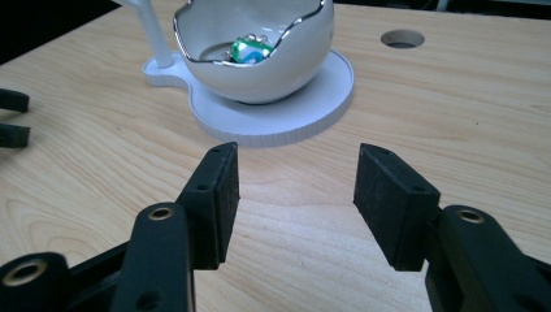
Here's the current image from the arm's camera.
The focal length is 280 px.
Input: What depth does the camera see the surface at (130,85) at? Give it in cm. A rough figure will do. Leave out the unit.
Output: 35
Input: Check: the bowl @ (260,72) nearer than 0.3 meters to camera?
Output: yes
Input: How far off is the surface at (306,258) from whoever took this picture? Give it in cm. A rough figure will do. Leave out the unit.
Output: 18
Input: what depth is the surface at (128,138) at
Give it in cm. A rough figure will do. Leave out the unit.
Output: 28
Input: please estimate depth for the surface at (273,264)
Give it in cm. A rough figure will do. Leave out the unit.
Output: 18
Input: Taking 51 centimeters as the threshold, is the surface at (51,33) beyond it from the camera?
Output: yes
